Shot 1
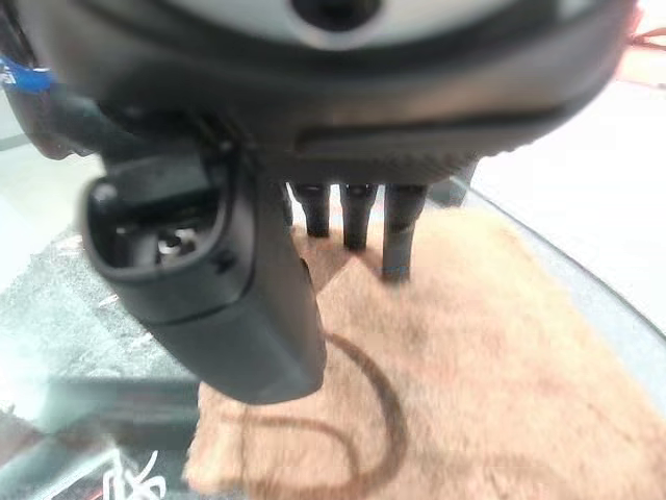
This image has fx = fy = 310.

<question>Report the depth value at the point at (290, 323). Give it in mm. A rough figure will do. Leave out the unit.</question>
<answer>71</answer>
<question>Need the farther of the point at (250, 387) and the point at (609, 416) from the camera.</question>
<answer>point at (609, 416)</answer>
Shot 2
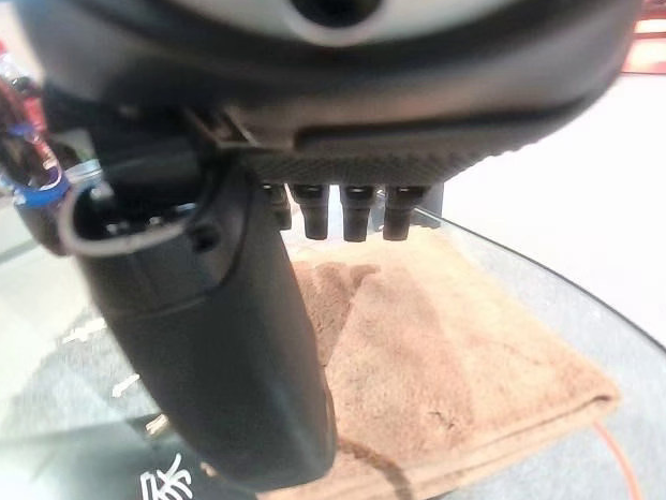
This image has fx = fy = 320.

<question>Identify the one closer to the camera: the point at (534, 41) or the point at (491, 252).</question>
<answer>point at (534, 41)</answer>
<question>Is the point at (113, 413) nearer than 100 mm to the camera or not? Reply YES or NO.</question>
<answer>NO</answer>
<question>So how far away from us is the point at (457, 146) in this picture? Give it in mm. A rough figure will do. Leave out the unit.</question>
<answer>61</answer>
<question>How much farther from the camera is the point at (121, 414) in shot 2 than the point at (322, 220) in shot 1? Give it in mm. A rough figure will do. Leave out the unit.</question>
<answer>32</answer>
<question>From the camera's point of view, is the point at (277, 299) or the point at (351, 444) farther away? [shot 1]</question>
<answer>point at (351, 444)</answer>
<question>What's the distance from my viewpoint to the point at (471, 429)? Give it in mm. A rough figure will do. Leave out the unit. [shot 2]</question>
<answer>152</answer>
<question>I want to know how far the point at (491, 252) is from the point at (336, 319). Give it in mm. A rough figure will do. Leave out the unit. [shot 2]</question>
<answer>163</answer>
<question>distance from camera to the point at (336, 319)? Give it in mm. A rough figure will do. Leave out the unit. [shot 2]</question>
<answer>205</answer>
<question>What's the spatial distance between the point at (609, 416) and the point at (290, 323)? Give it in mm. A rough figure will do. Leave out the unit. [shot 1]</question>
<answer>148</answer>
